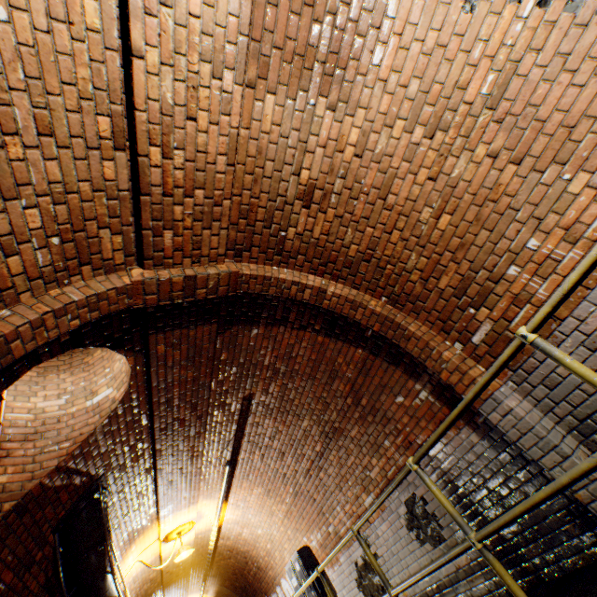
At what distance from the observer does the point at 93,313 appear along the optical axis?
2641 millimetres

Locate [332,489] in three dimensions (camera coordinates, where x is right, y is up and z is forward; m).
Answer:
(0.62, -3.46, 5.41)

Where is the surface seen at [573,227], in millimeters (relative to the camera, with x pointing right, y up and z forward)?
(2092, 543, 2273)

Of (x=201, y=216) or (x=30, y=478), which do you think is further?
(x=30, y=478)

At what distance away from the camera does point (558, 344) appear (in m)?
2.47

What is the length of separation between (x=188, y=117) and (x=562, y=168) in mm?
2898

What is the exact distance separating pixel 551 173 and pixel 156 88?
3.04 meters

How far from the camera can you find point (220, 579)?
36.0 ft

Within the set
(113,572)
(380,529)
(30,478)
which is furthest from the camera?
(380,529)

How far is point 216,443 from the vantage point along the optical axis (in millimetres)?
5754

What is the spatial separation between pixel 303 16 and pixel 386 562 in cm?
680

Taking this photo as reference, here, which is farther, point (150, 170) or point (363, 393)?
point (363, 393)

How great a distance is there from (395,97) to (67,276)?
3231mm

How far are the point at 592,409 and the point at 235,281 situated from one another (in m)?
3.39

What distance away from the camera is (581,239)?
7.38 feet

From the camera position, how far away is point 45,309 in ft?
7.50

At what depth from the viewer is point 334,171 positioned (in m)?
3.04

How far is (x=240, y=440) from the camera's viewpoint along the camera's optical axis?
5832 millimetres

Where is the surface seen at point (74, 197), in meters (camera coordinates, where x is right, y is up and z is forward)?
(-1.71, 0.77, 2.28)

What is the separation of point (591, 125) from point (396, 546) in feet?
17.6

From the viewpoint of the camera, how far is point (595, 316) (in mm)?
2258

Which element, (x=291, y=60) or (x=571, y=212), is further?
(x=291, y=60)

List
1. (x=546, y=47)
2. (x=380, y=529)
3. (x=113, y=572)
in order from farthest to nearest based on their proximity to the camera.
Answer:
(x=380, y=529)
(x=113, y=572)
(x=546, y=47)
